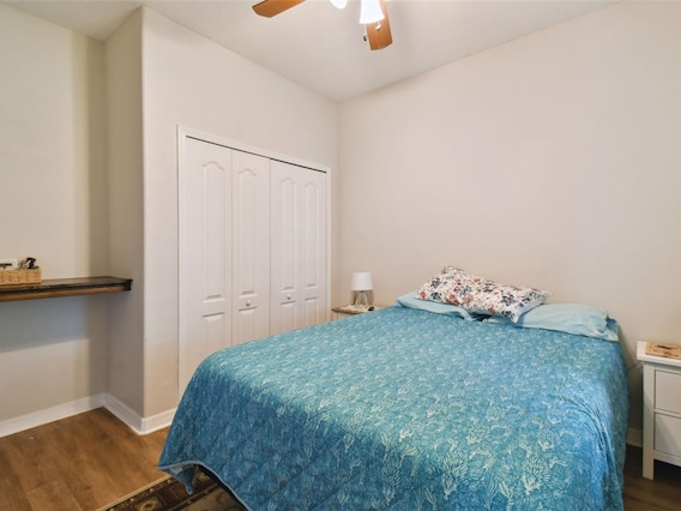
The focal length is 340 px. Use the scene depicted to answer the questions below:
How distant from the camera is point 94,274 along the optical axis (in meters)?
2.64

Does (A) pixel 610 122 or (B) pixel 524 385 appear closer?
(B) pixel 524 385

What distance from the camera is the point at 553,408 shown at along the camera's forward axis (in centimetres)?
103

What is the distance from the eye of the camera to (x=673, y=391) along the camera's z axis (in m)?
1.65

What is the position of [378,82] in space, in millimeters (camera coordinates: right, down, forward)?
(364, -1640, 3211)

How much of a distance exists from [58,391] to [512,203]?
11.7 ft

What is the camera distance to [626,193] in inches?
80.8

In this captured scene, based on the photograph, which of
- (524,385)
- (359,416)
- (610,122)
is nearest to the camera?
(359,416)

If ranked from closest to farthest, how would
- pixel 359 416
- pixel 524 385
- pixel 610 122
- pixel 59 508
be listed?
pixel 359 416 < pixel 524 385 < pixel 59 508 < pixel 610 122

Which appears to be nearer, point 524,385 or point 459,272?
point 524,385

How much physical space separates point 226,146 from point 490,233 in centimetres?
218

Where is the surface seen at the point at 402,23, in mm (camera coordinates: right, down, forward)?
(438, -1628, 2373)

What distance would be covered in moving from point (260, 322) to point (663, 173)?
299 cm

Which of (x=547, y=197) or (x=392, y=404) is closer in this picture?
(x=392, y=404)

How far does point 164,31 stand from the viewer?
2389mm

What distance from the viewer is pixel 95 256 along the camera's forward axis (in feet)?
8.68

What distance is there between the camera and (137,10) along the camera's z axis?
2.33m

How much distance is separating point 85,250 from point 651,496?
147 inches

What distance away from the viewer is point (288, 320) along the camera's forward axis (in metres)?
3.22

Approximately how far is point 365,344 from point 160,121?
6.56ft

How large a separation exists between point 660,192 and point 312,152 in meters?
2.71

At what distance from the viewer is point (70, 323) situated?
2552mm

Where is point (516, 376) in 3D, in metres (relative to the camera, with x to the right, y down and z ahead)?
(0.69, 0.47, 1.31)
